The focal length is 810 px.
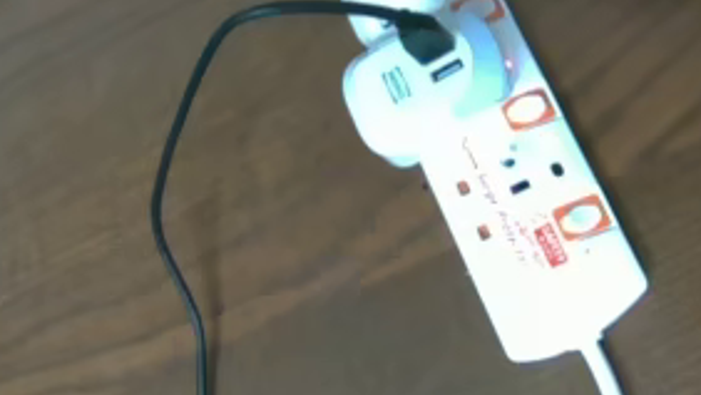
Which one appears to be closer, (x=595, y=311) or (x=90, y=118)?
(x=595, y=311)

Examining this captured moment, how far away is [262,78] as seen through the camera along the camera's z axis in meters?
0.438

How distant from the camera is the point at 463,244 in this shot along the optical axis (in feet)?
1.175

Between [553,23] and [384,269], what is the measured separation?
141mm

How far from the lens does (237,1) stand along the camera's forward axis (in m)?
0.454

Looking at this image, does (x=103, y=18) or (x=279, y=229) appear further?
(x=103, y=18)

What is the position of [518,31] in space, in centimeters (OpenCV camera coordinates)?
(7.6, -7.5, 37.6)

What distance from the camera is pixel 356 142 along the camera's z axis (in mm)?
413

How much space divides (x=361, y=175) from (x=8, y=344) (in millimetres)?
233

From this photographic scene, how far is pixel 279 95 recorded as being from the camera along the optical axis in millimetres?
433

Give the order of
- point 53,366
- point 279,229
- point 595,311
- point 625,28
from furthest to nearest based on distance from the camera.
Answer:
point 53,366, point 279,229, point 625,28, point 595,311

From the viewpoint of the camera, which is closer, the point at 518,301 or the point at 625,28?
the point at 518,301

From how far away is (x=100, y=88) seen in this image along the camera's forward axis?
473 millimetres

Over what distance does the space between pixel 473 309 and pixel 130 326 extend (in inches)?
7.40

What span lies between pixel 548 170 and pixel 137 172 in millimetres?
227

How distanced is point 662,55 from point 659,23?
0.015 metres

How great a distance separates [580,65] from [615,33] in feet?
0.068

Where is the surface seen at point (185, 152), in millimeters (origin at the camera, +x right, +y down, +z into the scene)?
(-91, -24, 445)

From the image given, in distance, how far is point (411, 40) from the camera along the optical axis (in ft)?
1.093

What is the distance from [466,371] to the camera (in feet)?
1.218

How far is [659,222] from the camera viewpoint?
14.08 inches

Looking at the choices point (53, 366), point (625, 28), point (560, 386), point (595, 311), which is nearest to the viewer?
point (595, 311)

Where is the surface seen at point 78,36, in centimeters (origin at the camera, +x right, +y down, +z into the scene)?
(-16.4, -9.6, 48.6)
